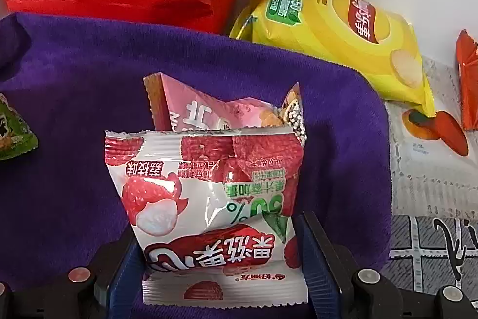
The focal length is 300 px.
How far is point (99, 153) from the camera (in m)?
0.18
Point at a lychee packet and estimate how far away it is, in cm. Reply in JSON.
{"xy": [208, 200], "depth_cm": 8.5}
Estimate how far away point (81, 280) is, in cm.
6.9
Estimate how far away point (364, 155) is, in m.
0.17
